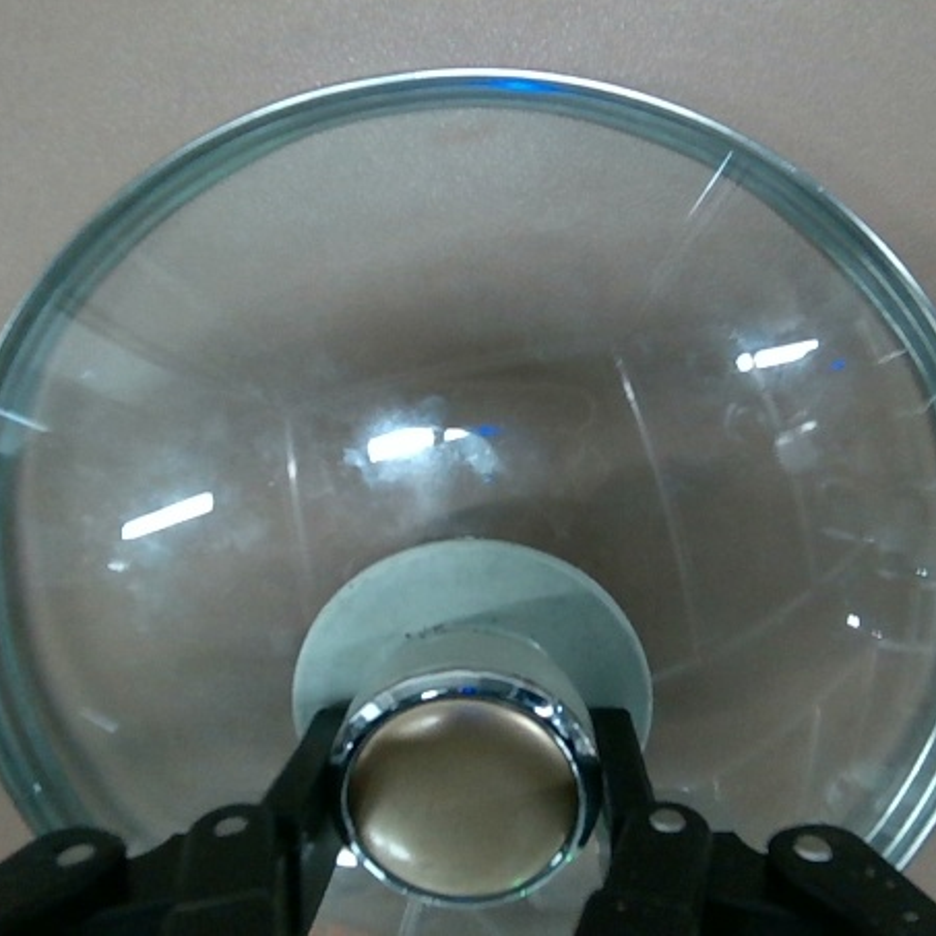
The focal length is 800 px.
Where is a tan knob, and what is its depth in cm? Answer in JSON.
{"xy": [461, 792], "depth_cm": 12.9}
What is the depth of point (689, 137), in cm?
16.1
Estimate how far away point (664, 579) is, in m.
0.186
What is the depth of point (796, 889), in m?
0.100
